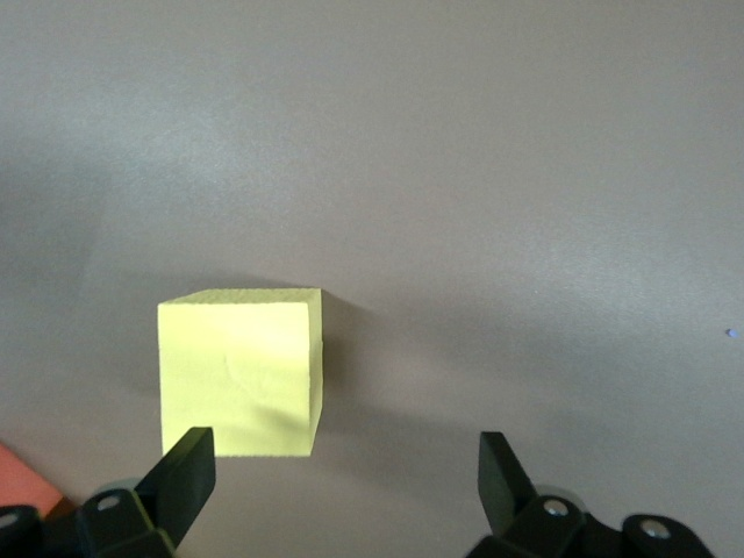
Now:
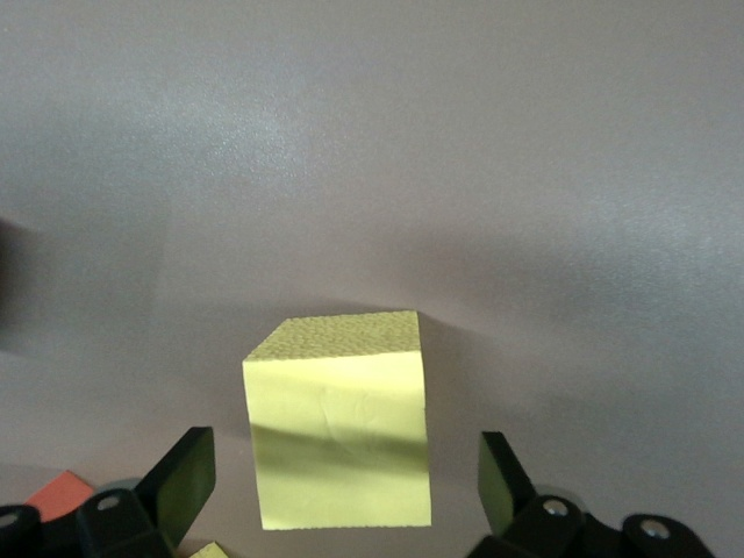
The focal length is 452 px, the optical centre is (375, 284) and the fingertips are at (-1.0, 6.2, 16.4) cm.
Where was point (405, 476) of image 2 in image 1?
[290, 414]
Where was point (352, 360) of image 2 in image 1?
[251, 308]
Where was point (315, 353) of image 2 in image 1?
[221, 302]
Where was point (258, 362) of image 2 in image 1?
[172, 304]
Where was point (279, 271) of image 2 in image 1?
[204, 246]
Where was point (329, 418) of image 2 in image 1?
[228, 358]
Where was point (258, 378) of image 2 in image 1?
[170, 318]
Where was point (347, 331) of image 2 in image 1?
[255, 295]
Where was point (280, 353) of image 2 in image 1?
[192, 301]
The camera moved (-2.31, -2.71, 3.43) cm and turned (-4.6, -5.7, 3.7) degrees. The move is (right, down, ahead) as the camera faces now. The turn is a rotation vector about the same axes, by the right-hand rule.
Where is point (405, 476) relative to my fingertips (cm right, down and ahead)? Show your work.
In image 1: (290, 414)
Lens distortion: small
Corrected for the turn = (290, 414) rotated by (4.6, 5.7, -3.7) degrees = (344, 378)
Parallax in y = 378 - 476 = -98 px
Pixels from centre = 378 - 284 = 94 px
Depth = (focal length * move down - pixels from centre * move ahead) / parallax = (452 * (-2.71) - 94 * 3.43) / (-98) = (-1224.92 - 322.42) / (-98) = -1547.34 / (-98) = 15.8 cm
Right of the camera = (x - centre x) * depth / focal length = (405 - 375) * 15.8 / 452 = 1.0 cm
Down from the camera = (y - centre y) * depth / focal length = (476 - 284) * 15.8 / 452 = 6.7 cm
From the fingertips = (right, down, depth) - fingertips = (1.0, 6.7, 15.8) - (-1.0, 6.2, 16.4) = (2.0, 0.5, -0.6) cm
Between the fingers? maybe
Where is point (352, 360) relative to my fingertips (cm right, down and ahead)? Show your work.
In image 1: (251, 308)
Lens distortion: small
Corrected for the turn = (251, 308) rotated by (4.6, 5.7, -3.7) degrees = (299, 278)
Parallax in y = 278 - 360 = -82 px
Pixels from centre = 278 - 284 = -6 px
Depth = (focal length * move down - pixels from centre * move ahead) / parallax = (452 * (-2.71) - (-6) * 3.43) / (-82) = (-1224.92 - (-20.58)) / (-82) = -1204.34 / (-82) = 14.7 cm
Right of the camera = (x - centre x) * depth / focal length = (352 - 375) * 14.7 / 452 = -0.7 cm
Down from the camera = (y - centre y) * depth / focal length = (360 - 284) * 14.7 / 452 = 2.5 cm
From the fingertips = (right, down, depth) - fingertips = (-0.7, 2.5, 14.7) - (-1.0, 6.2, 16.4) = (0.3, -3.7, -1.7) cm
Between the fingers? no
